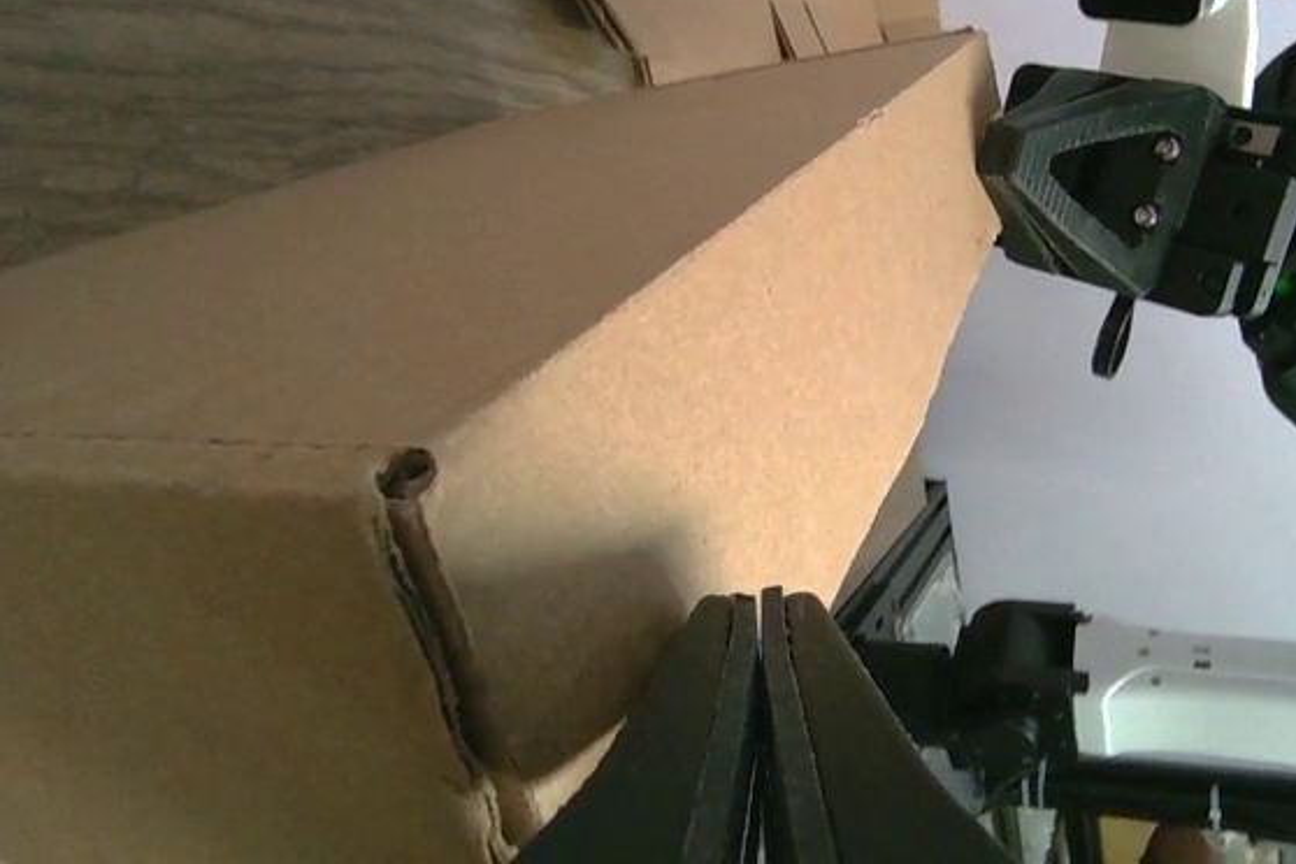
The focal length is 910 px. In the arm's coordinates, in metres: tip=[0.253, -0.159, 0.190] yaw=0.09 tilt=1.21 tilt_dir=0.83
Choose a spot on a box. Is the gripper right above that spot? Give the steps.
Box: at (389, 447)
Going straight down, the gripper lands: left of the image
Gap right in the image ≈ -0.038 m (measured parallel to the ground, though from here the point appears right of the landing spot)
Gap up in the image ≈ 0.019 m
Image right, in the arm's axes = (cos(yaw), sin(yaw)) = (cos(0.09), sin(0.09)) = (0.996, 0.090)
Image up, in the arm's axes = (-sin(yaw), cos(yaw)) = (-0.090, 0.996)
Move = gap right × image right + gap up × image up = -0.038 × (0.996, 0.090) + 0.019 × (-0.090, 0.996) = (-0.040, 0.016) m
Target = tip + move = (0.253, -0.159) + (-0.040, 0.016) = (0.213, -0.143) m
Length of the move = √((-0.040)² + 0.016²) = 0.043 m
Lined up (within 0.02 m)? 0.043 ≥ 0.02, so no
